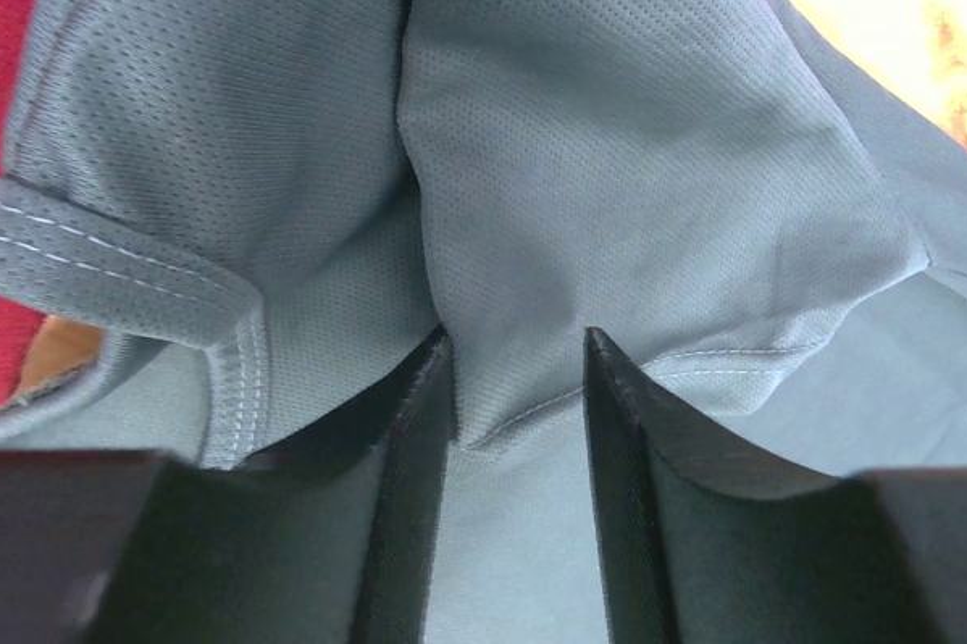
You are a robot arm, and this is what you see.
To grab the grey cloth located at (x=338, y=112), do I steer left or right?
The grey cloth? left.
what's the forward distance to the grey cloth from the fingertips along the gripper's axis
I'd say 0.6 cm.
